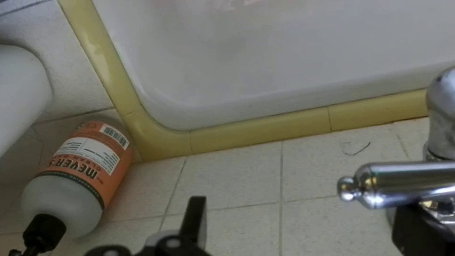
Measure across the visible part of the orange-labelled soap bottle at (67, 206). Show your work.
True span: about 6.6 cm
Edge pixels: (33, 177), (93, 228)
Apparent span = sqrt((93 - 33)^2 + (228 - 177)^2) = 79 px
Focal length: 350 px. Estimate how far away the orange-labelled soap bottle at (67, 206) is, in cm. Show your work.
Distance = focal length * true span / apparent span = 350 * 6.6 / 79 = 29.2 cm
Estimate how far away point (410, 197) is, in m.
0.13
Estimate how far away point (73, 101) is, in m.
0.36
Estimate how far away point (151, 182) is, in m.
0.37
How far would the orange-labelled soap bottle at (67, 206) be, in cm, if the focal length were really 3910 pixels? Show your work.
Distance = focal length * true span / apparent span = 3910 * 6.6 / 79 = 326.7 cm
